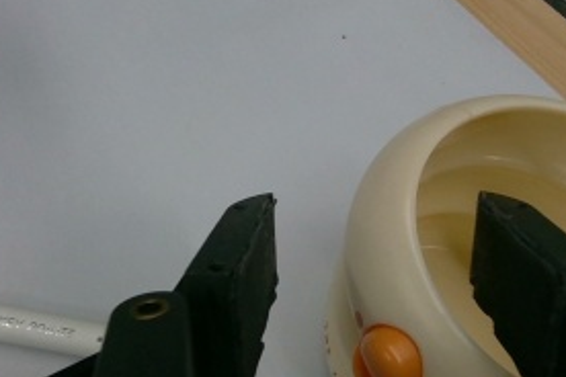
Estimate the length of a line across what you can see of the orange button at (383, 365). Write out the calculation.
Actual size ≈ 1.5 cm
Edge pixels: (353, 365), (421, 365)
Size in the image = 421 - 353 = 68 px
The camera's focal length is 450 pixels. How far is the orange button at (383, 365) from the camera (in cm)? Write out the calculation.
Depth = focal length × actual size / size in the image = 450 × 1.5 / 68 = 9.9 cm
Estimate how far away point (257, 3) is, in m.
0.289
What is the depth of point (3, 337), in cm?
16.1
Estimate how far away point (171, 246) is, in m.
0.195
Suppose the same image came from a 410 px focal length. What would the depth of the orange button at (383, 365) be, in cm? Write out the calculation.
Depth = focal length × actual size / size in the image = 410 × 1.5 / 68 = 9.0 cm
